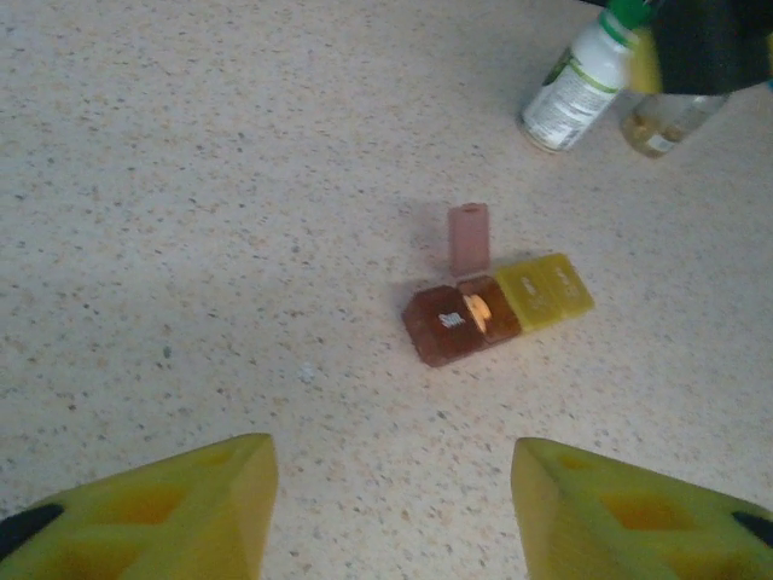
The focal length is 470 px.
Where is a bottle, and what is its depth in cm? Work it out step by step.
Location: (586, 79)
Edges: (565, 50), (616, 93)
Size in pixels = sqrt((616 - 565)^2 + (93 - 50)^2) = 67 px
Actual size ≈ 4.7 cm
Depth = focal length * actual size / size in pixels = 470 * 4.7 / 67 = 33.0 cm
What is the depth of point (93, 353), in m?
0.202
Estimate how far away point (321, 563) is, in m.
0.194
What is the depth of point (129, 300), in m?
0.218
